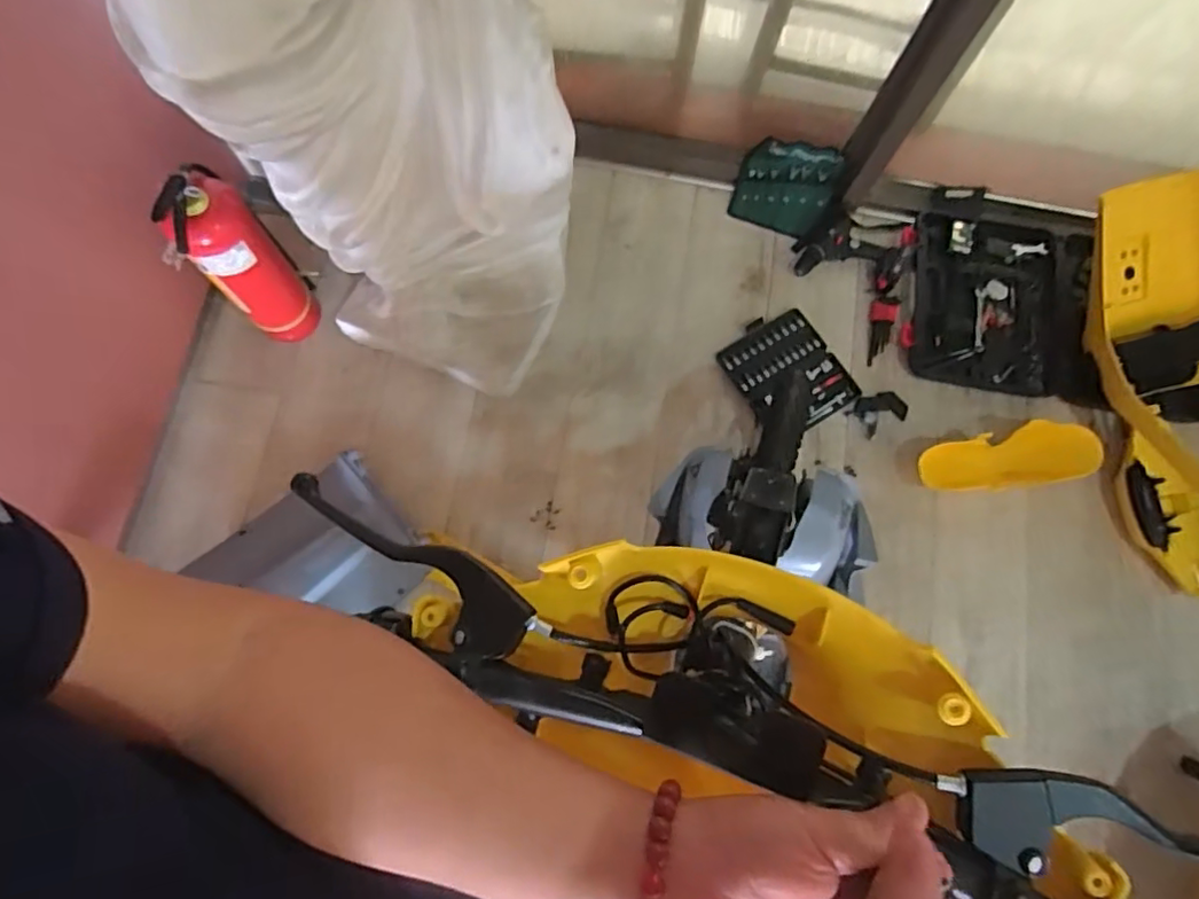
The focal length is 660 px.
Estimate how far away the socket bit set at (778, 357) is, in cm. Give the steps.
Opposite edges: (750, 324), (819, 423)
Actual size ~ 26.4 cm
Size in the image = sqrt((819 - 750)**2 + (423 - 324)**2) = 121 px
Depth = focal length * actual size / size in the image = 660 * 26.4 / 121 = 144.0 cm
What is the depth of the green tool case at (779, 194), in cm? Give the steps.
Opposite edges: (802, 141), (771, 231)
Actual size ~ 21.2 cm
Size in the image = sqrt((802 - 771)**2 + (231 - 141)**2) = 95 px
Depth = focal length * actual size / size in the image = 660 * 21.2 / 95 = 147.3 cm
